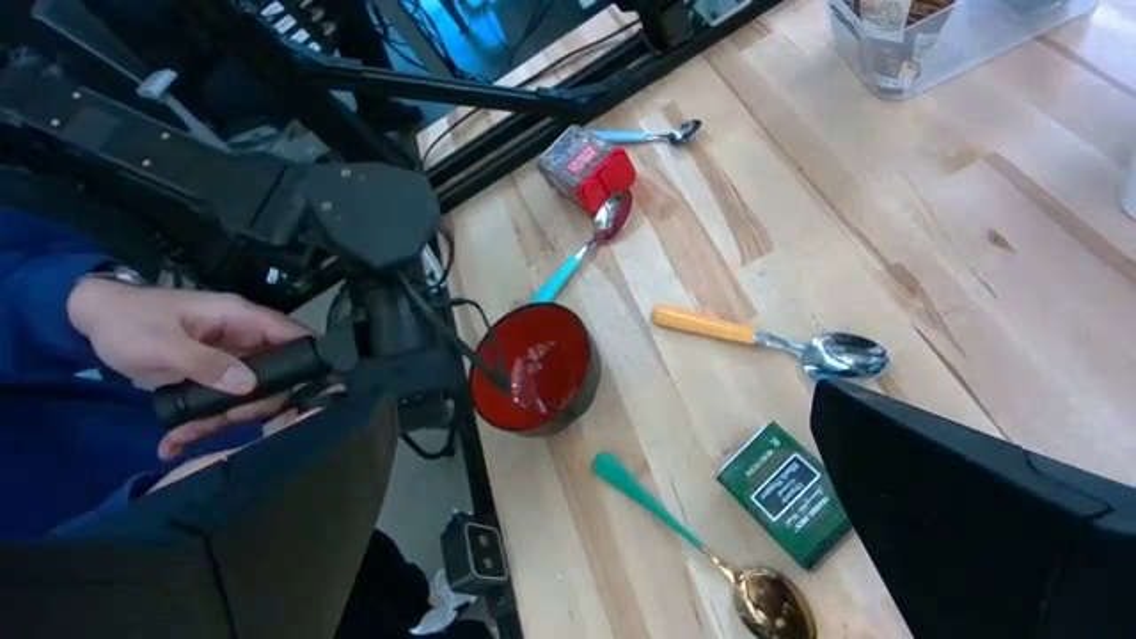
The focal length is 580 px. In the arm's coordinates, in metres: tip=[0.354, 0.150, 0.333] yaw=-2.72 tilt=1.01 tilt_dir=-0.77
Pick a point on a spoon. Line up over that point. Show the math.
Spoon: pixel (771, 604)
Spot straight below the gripper: (853, 588)
Gap right in the image: about -0.046 m
Gap up in the image: about -0.008 m
Image right, in the arm's axes = (cos(yaw), sin(yaw)) = (cos(-2.72), sin(-2.72)) = (-0.912, -0.409)
Image up, in the arm's axes = (-sin(yaw), cos(yaw)) = (0.409, -0.912)
Move = gap right * image right + gap up * image up = -0.046 * (-0.912, -0.409) + (-0.008) * (0.409, -0.912) = (0.039, 0.026) m
Target = tip + move = (0.354, 0.150) + (0.039, 0.026) = (0.393, 0.176) m
Length of the move = sqrt(0.039^2 + 0.026^2) = 0.047 m
Already lined up (within 0.02 m)? 0.047 >= 0.02, so no
